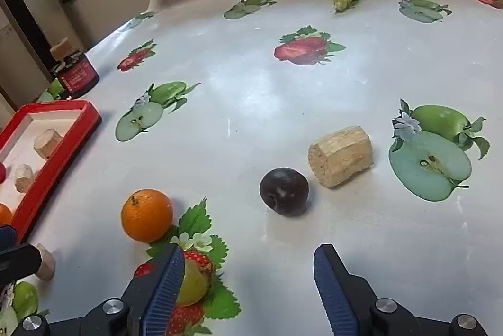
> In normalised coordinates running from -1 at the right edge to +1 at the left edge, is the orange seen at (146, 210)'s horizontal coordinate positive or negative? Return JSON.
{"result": "positive"}
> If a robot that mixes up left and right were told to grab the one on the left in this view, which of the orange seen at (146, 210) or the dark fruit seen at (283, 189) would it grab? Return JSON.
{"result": "the dark fruit"}
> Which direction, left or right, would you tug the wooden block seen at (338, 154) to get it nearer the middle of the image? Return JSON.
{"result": "left"}
